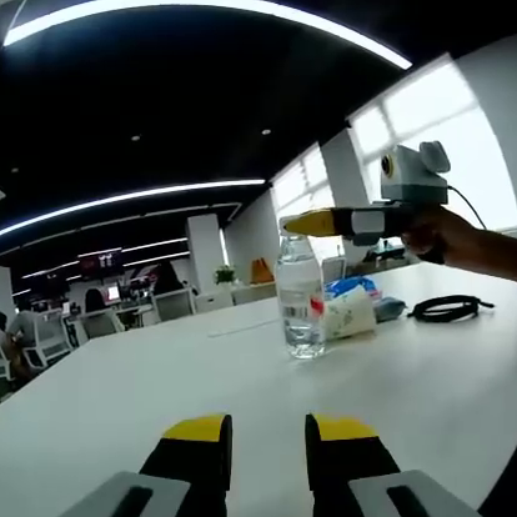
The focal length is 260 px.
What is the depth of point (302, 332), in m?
0.341
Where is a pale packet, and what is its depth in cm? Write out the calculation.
Pixel: (346, 312)
Endpoints: (342, 295), (352, 335)
Size in pixels = sqrt((352 - 342)^2 + (335 - 295)^2) = 41 px
Real size: about 6.5 cm
Depth = focal length * real size / size in pixels = 260 * 6.5 / 41 = 41.2 cm
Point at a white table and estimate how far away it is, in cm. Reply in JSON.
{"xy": [118, 400], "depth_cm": 28.8}
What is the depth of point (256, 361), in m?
0.385
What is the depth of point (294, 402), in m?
0.242
